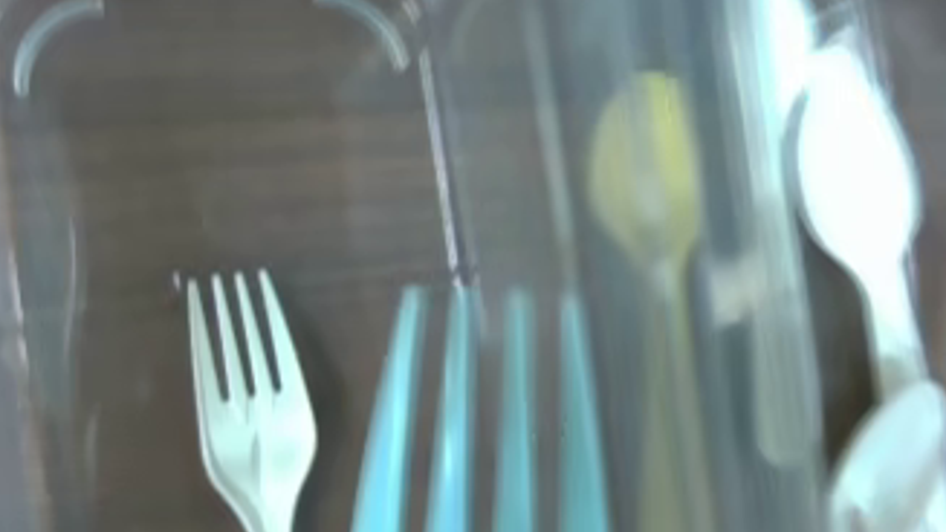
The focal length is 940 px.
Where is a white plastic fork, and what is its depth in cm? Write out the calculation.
Location: (258, 435)
Opposite edges: (204, 442), (313, 429)
Span in the image = √((313 − 204)² + (442 − 429)²) = 110 px
True span ≈ 2.8 cm
Distance from the camera = focal length × true span ÷ span in the image = 940 × 2.8 ÷ 110 = 23.9 cm
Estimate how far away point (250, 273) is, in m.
0.246
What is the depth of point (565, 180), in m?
0.275
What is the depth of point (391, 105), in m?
0.260
